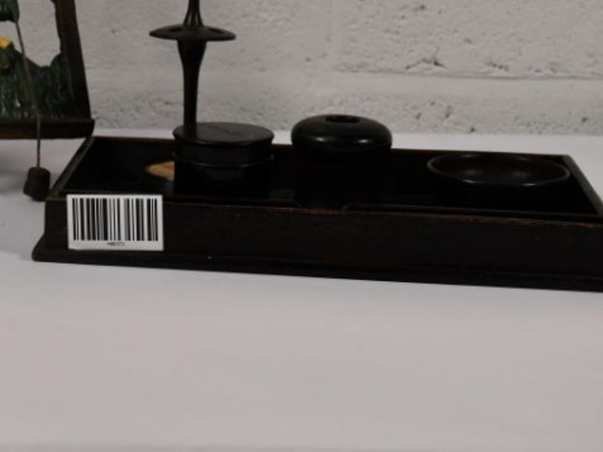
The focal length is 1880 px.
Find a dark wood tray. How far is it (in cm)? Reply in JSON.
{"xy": [351, 232], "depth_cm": 111.9}
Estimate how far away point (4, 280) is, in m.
1.109
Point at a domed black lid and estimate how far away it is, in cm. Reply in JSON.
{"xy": [340, 133], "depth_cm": 115.7}
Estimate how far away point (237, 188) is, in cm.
116.7
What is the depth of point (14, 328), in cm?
103.9
